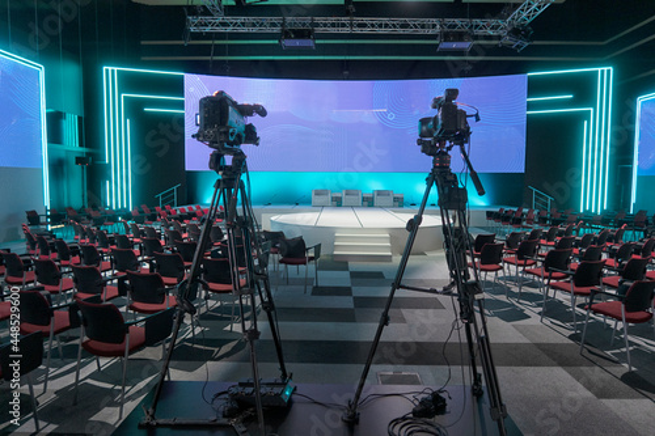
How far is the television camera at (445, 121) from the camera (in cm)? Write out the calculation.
Opposite edges: (446, 88), (446, 152)
Real size: about 35.2 cm
Size in the image = 152 - 88 = 64 px
Focal length: about 400 px
Depth = focal length * real size / size in the image = 400 * 35.2 / 64 = 220.0 cm
